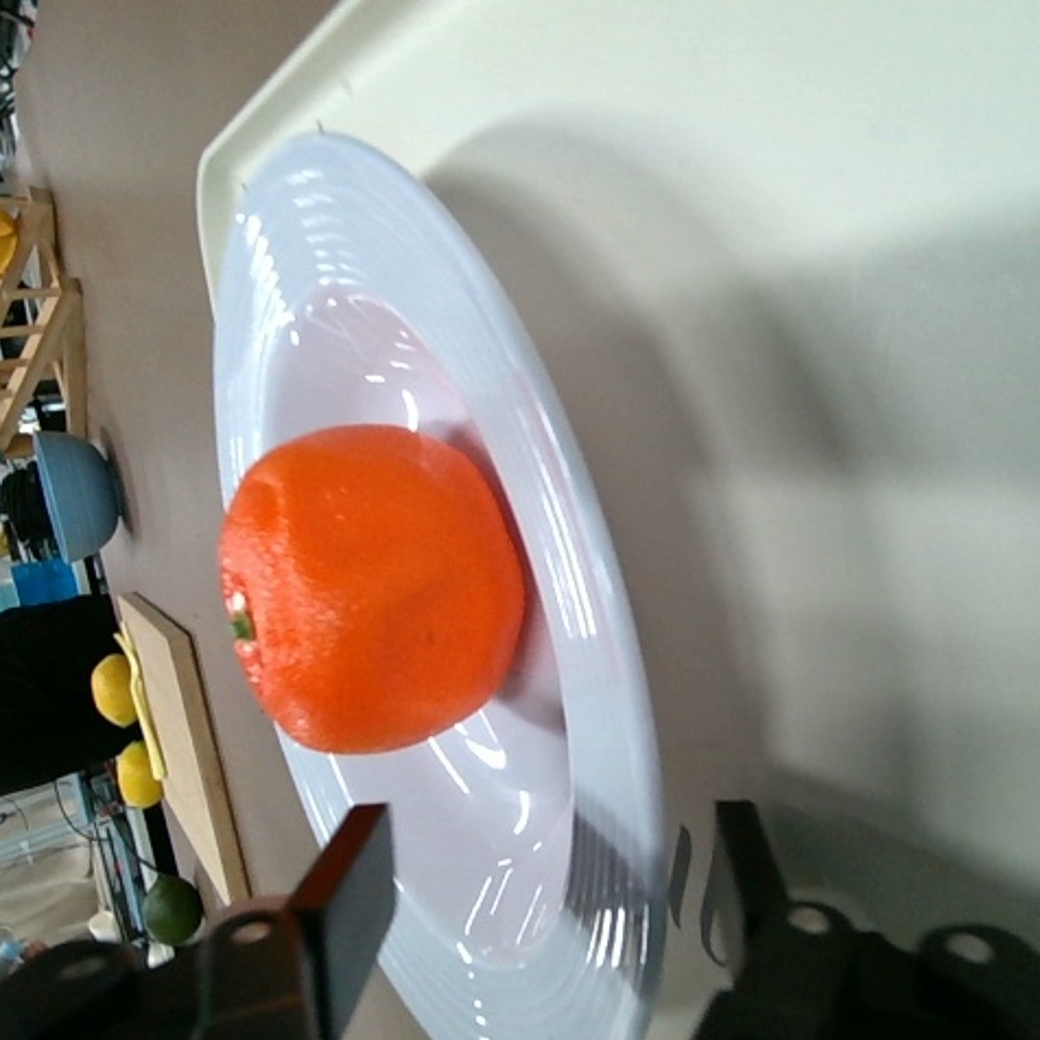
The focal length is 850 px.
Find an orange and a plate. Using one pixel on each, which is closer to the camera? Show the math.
Orange: at (372, 580), depth ≈ 17.1 cm
Plate: at (523, 864), depth ≈ 21.2 cm
Depths: 17.1 < 21.2
Closer: orange
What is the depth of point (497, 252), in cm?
18.7
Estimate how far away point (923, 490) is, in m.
0.114
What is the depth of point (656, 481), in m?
0.160
